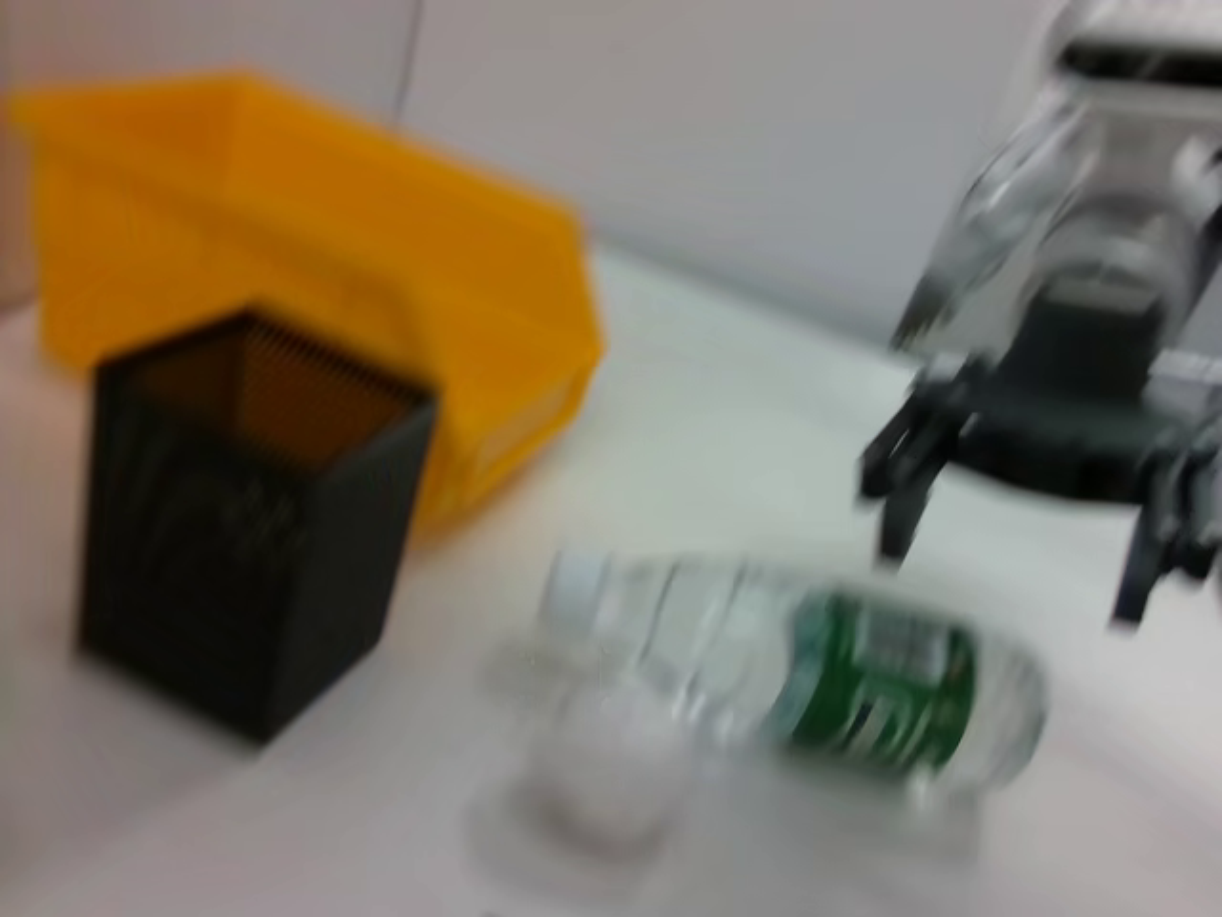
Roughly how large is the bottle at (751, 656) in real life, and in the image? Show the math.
Physical span ≈ 17.5 cm
Endpoints: (541, 610), (1043, 720)
Span in pixels = √((1043 − 541)² + (720 − 610)²) = 514 px
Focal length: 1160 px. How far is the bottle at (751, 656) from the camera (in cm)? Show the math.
Depth = focal length × physical span / span in pixels = 1160 × 17.5 / 514 = 39.5 cm
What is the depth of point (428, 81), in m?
0.87
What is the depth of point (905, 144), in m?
0.82
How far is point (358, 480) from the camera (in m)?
0.33
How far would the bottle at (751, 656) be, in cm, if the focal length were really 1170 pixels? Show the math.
Depth = focal length × physical span / span in pixels = 1170 × 17.5 / 514 = 39.8 cm
